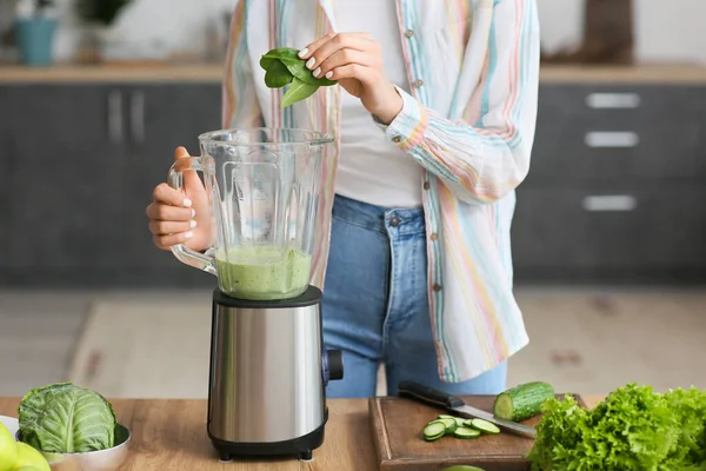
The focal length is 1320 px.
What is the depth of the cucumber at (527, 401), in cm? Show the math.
Edge pixels: (492, 412), (554, 391)
Real span across the line of sight ≈ 8.3 cm
Span in pixels = sqrt((554 - 492)^2 + (412 - 391)^2) = 65 px
Distance = focal length * real span / span in pixels = 1320 * 8.3 / 65 = 168.6 cm
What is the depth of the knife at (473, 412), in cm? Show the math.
Edge pixels: (399, 385), (536, 433)
Real span across the line of sight ≈ 19.0 cm
Span in pixels = sqrt((536 - 399)^2 + (433 - 385)^2) = 145 px
Distance = focal length * real span / span in pixels = 1320 * 19.0 / 145 = 173.0 cm
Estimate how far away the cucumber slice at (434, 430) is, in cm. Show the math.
Edge pixels: (422, 430), (446, 430)
Real span across the line of sight ≈ 2.9 cm
Span in pixels = 446 - 422 = 24 px
Distance = focal length * real span / span in pixels = 1320 * 2.9 / 24 = 159.5 cm
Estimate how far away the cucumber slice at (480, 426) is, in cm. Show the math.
Edge pixels: (466, 420), (500, 432)
Real span across the line of sight ≈ 4.5 cm
Span in pixels = sqrt((500 - 466)^2 + (432 - 420)^2) = 36 px
Distance = focal length * real span / span in pixels = 1320 * 4.5 / 36 = 165.0 cm
